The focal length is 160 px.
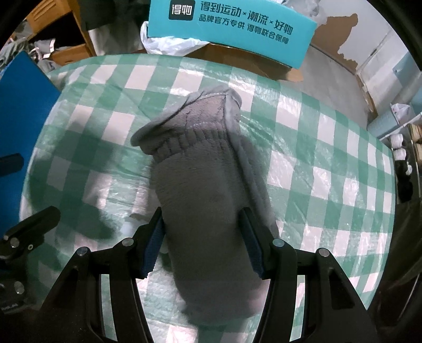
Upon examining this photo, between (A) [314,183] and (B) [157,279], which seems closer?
(B) [157,279]

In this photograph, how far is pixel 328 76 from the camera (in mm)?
738

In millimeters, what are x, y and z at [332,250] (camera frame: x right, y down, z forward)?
(160, 100, 137)

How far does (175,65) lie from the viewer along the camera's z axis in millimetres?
161

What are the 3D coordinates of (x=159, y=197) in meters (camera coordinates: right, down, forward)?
(-0.031, 0.019, 0.111)

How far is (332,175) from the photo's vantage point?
0.15m

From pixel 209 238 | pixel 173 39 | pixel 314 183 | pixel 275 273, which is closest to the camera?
pixel 275 273

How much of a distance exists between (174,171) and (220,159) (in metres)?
0.03

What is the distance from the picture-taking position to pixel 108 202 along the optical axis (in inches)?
5.38

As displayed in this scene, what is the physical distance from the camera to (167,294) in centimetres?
12.1

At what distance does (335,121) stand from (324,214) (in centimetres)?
12.1

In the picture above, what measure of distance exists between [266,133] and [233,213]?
9.7cm

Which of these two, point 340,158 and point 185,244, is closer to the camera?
point 185,244

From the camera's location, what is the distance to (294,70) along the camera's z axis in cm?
36.0

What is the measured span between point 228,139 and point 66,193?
175mm

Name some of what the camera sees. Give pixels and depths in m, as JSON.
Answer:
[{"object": "green-and-white checked tablecloth", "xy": [316, 148], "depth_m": 0.158}, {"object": "fluffy grey sock", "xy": [201, 168], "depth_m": 0.109}]

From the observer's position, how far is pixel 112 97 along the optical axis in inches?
6.11

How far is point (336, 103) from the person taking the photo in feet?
2.21
